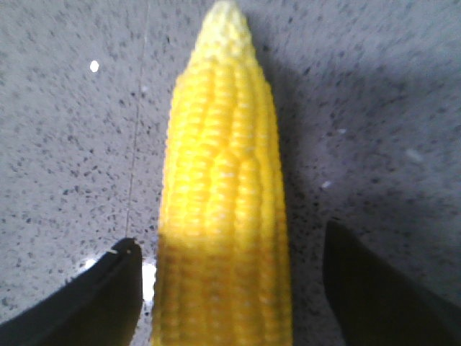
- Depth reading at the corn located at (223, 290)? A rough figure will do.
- The distance from the camera to the corn located at (223, 290) comes out to 11 centimeters.
